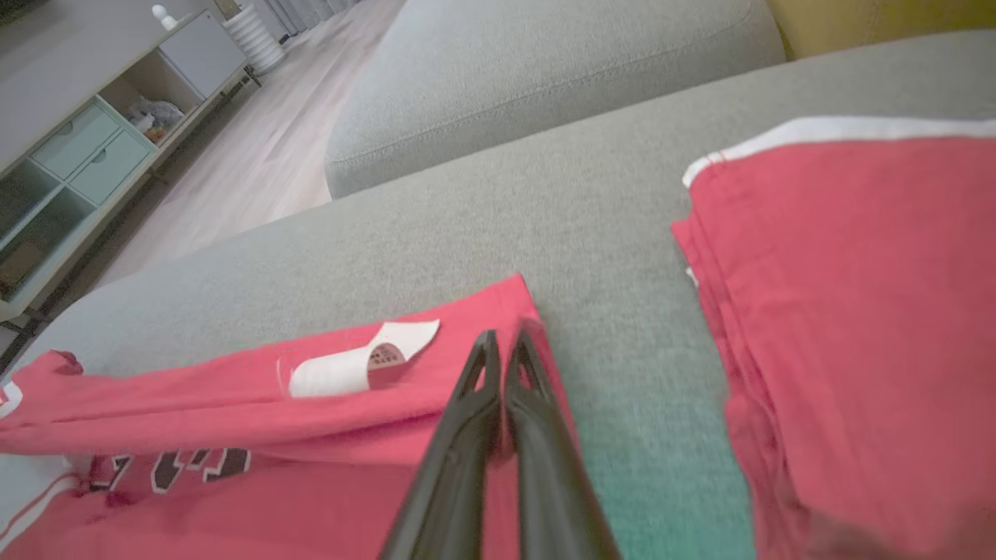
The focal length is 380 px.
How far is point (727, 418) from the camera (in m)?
0.119
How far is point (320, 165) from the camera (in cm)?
134.2
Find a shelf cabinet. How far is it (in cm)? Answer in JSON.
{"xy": [85, 147], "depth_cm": 154.5}
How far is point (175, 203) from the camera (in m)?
1.752
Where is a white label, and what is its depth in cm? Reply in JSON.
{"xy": [351, 369], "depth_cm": 16.5}
